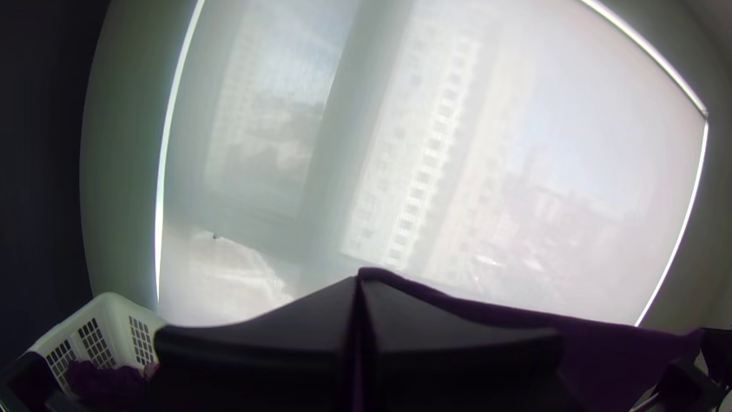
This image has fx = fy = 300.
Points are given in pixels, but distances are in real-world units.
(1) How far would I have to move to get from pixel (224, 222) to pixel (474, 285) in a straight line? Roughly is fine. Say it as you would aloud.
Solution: seventy-six centimetres
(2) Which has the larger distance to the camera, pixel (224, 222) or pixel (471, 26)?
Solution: pixel (224, 222)
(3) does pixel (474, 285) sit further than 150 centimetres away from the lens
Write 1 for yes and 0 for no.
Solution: 0
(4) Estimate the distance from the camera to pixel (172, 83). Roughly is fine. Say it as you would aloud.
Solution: seventy-two centimetres
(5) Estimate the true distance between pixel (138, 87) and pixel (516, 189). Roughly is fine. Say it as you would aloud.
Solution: one hundred twenty-two centimetres
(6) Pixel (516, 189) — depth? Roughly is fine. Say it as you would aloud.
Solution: seventy-six centimetres
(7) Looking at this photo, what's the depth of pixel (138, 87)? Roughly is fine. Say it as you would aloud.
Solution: seventy-two centimetres
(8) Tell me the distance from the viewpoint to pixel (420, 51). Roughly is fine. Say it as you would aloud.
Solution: sixty-nine centimetres
